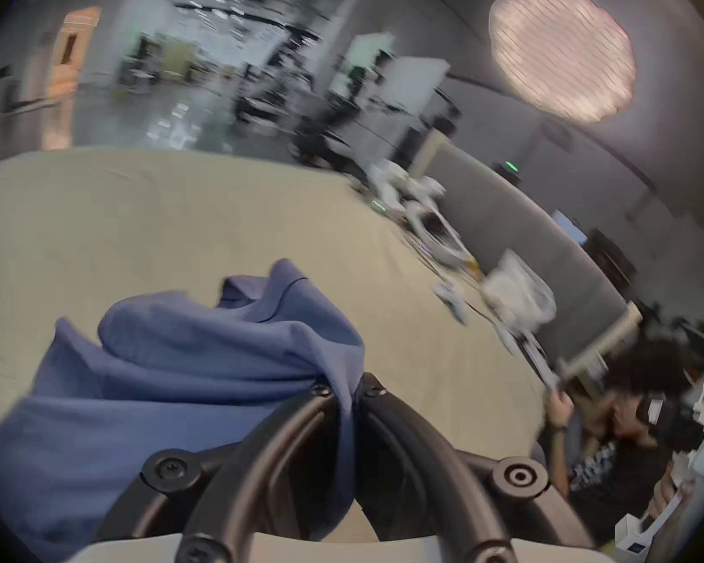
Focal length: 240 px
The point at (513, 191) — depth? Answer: Approximately 74.6 cm.
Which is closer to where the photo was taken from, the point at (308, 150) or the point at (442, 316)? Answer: Should be the point at (442, 316).
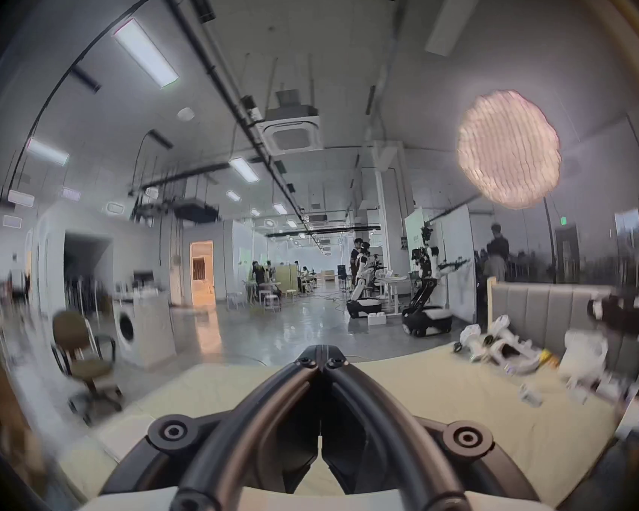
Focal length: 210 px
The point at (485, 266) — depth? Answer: Approximately 291.2 cm.
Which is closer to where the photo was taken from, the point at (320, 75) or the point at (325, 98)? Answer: Should be the point at (320, 75).
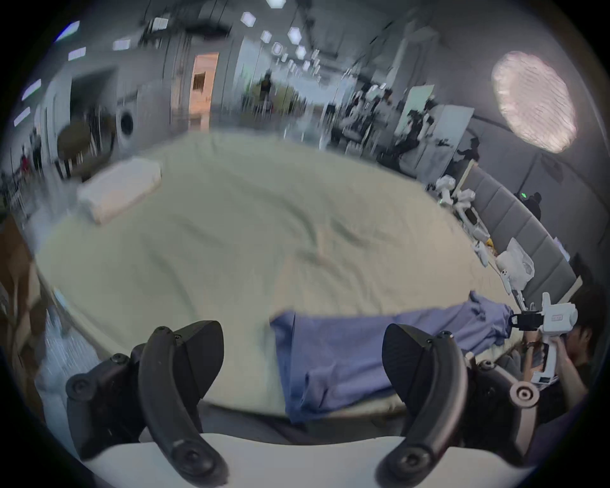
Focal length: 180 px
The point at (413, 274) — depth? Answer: Approximately 36.2 cm.
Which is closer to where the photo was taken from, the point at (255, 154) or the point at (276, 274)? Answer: Should be the point at (276, 274).
